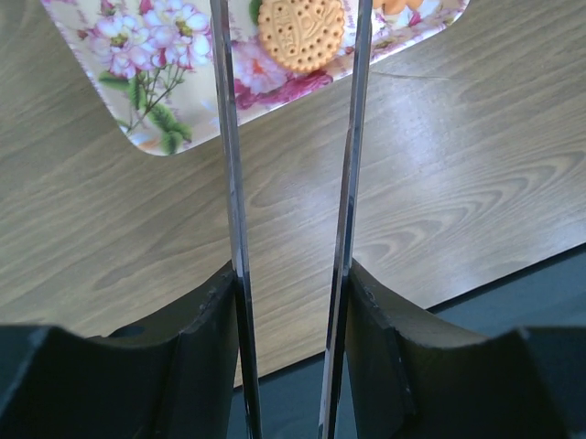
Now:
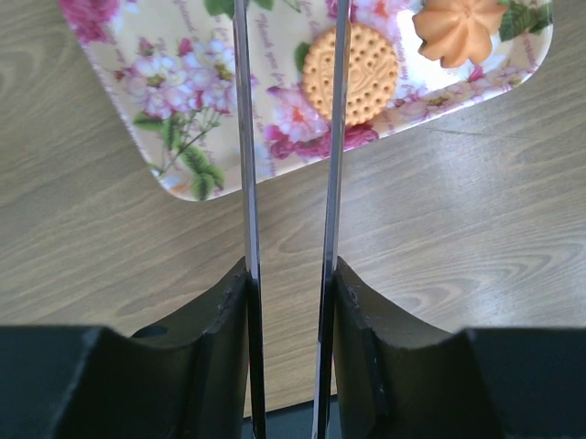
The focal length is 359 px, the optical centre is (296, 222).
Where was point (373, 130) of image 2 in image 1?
[327, 74]
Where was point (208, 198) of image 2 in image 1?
[177, 151]
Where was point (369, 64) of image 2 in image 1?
[318, 11]
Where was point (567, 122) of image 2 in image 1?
[499, 61]
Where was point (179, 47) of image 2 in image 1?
[140, 5]
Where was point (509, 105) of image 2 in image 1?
[448, 48]
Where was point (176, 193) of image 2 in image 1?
[145, 148]
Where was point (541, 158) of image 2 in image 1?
[481, 97]
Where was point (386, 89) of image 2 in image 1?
[336, 34]
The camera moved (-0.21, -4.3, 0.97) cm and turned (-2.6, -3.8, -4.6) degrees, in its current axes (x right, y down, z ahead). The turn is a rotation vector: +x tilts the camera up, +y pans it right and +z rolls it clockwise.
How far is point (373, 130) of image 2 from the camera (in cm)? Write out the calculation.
In image 1: (327, 74)
Lens distortion: small
Without the rotation = (327, 74) rotated by (2.6, 3.8, 4.6) degrees = (365, 57)
Disparity in y = 57 - 130 = -73 px
Pixels from centre = 57 - 222 = -165 px
Depth = (focal length · move down - pixels from centre · move ahead) / disparity = (359 · (-4.3) - (-165) · 0.97) / (-73) = (-1543.7 - (-160.05)) / (-73) = -1383.65 / (-73) = 19.0 cm
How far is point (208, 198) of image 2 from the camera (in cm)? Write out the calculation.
In image 1: (177, 151)
Lens distortion: small
Without the rotation = (177, 151) rotated by (2.6, 3.8, 4.6) degrees = (208, 127)
Disparity in y = 127 - 198 = -71 px
Pixels from centre = 127 - 222 = -95 px
Depth = (focal length · move down - pixels from centre · move ahead) / disparity = (359 · (-4.3) - (-95) · 0.97) / (-71) = (-1543.7 - (-92.15)) / (-71) = -1451.55 / (-71) = 20.4 cm
